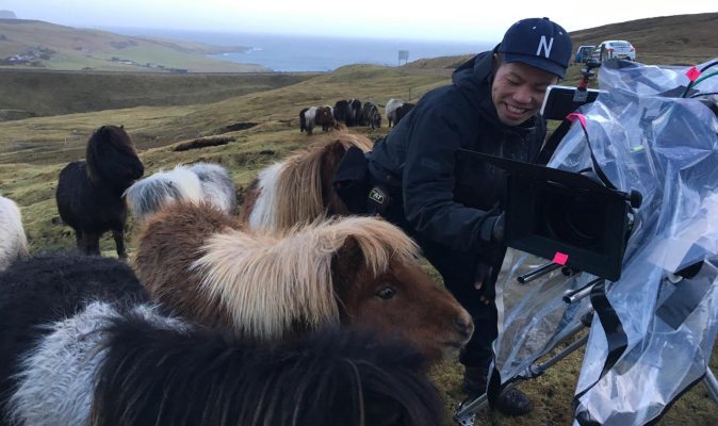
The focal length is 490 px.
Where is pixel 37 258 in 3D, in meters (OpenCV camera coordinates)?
(-1.89, 0.27, 2.88)

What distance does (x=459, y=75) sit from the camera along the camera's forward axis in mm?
2939

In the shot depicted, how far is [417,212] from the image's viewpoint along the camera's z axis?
268cm

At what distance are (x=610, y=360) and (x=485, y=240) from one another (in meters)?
0.76

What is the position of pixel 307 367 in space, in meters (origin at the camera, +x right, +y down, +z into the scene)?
(-0.15, 0.46, 1.45)

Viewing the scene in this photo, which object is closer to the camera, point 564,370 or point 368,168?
point 368,168

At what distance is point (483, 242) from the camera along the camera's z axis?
2289 millimetres

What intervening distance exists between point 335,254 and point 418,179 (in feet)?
2.20

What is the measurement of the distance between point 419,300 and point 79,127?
1932 inches

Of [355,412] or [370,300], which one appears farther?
[370,300]

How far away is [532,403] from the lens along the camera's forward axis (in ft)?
11.9

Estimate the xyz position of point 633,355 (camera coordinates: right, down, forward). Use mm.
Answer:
(916, 475, 1631)

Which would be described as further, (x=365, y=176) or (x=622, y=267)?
(x=365, y=176)

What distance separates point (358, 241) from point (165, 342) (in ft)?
3.29

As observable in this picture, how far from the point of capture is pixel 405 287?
2414 mm

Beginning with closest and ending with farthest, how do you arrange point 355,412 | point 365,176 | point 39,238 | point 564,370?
point 355,412 < point 365,176 < point 564,370 < point 39,238

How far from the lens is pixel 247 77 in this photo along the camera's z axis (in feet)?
251

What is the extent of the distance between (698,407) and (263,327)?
3230mm

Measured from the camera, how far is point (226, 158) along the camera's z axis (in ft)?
48.2

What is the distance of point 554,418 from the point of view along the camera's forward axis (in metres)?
3.50

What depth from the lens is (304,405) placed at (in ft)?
4.52

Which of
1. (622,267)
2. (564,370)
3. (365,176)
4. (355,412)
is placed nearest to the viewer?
(355,412)

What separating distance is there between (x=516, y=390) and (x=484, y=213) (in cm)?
188
